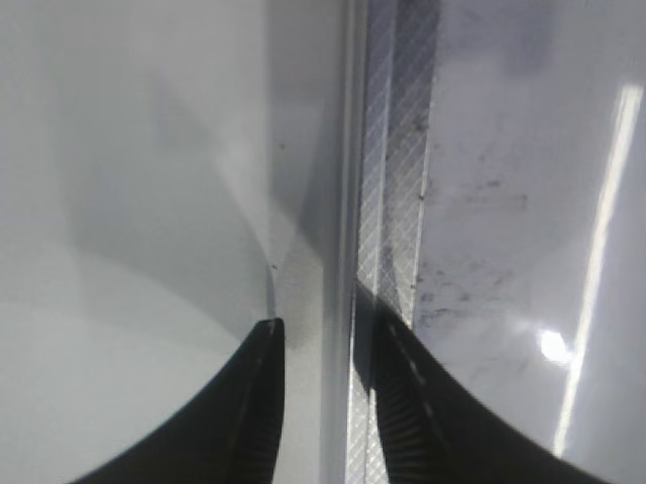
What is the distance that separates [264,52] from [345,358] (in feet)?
0.27

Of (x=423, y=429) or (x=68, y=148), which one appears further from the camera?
(x=68, y=148)

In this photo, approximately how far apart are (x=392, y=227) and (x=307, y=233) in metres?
0.02

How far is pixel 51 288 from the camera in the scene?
11.8 cm

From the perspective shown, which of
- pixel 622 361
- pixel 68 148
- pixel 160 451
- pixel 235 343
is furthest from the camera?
pixel 622 361

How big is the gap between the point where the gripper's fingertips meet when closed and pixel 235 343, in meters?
0.03

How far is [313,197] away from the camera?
12.5 cm

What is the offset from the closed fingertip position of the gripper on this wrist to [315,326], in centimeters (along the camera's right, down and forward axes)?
(-0.5, -0.7, 1.7)

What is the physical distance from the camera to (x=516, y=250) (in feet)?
0.43

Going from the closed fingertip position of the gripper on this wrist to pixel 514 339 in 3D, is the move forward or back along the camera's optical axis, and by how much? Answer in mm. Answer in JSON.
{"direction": "forward", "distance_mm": 23}

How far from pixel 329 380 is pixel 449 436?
0.07 m

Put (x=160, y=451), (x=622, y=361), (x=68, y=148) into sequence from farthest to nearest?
1. (x=622, y=361)
2. (x=68, y=148)
3. (x=160, y=451)

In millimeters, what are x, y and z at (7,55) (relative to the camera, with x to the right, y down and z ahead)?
(-63, -34, 100)

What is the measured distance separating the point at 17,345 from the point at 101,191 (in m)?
0.04

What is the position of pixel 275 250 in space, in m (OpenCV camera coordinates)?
(-0.012, 0.006, 0.127)

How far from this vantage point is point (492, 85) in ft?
0.38

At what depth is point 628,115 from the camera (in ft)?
0.41

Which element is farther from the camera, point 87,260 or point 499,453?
point 87,260

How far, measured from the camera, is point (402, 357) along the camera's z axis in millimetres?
97

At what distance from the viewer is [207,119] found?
0.11m

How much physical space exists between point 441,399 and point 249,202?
0.211 feet

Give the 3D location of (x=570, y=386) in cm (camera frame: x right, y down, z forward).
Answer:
(7.6, 5.0, 15.4)

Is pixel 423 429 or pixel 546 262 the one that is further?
pixel 546 262

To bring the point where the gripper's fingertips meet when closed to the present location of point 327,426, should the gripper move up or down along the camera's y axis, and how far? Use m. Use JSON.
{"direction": "down", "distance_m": 0.024}

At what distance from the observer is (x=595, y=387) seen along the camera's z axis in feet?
0.51

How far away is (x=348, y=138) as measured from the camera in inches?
4.72

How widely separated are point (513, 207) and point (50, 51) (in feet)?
0.37
